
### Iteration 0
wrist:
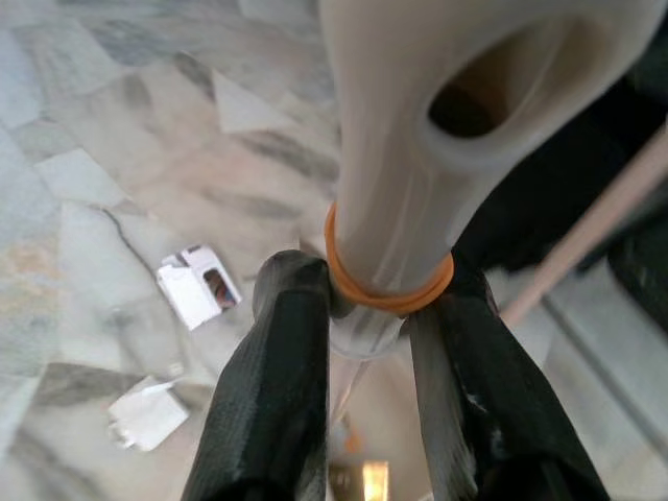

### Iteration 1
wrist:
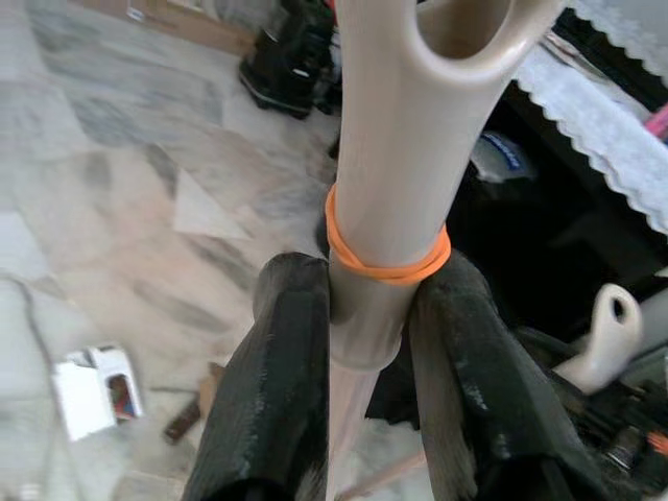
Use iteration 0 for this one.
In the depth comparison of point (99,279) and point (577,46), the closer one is point (577,46).
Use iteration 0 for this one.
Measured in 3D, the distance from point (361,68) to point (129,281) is 0.878 m.
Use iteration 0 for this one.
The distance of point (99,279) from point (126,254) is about 0.070 m.
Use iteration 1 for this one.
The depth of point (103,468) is 0.725 m.
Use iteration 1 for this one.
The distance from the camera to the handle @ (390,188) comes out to 0.066 m.
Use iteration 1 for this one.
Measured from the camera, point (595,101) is 1.060 m away.
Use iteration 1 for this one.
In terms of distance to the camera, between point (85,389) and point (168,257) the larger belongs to point (168,257).
